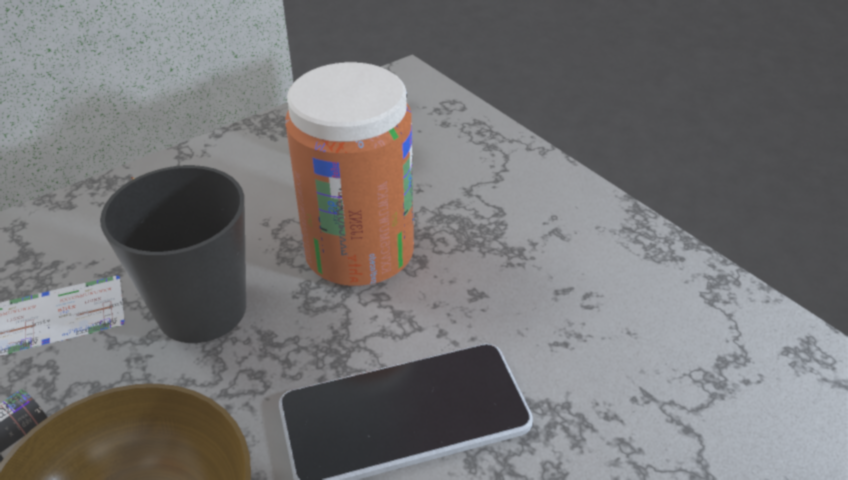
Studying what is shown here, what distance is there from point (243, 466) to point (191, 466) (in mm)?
52

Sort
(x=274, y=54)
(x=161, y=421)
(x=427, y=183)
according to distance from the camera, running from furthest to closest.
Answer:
(x=274, y=54) → (x=427, y=183) → (x=161, y=421)

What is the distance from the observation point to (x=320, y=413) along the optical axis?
0.50 m

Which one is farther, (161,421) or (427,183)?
(427,183)

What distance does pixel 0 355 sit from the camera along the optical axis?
0.55 metres

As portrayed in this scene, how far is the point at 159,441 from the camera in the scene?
475mm

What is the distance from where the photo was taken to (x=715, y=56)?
2731mm

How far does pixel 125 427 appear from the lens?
472 mm

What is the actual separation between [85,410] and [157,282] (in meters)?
0.09

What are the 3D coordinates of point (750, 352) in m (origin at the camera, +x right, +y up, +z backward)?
(0.226, -0.078, -0.545)

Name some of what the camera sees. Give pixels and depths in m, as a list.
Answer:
- cup (177, 219): 0.564 m
- phone (402, 414): 0.498 m

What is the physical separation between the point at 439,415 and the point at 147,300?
8.20 inches

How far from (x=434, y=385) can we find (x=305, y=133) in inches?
7.27

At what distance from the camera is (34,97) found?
3.105 feet

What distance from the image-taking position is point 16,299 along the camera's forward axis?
1.917ft

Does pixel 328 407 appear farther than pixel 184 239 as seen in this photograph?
No

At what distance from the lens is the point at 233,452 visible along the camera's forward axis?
449 millimetres

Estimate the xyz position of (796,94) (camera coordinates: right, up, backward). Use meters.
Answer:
(1.203, 0.470, -2.546)
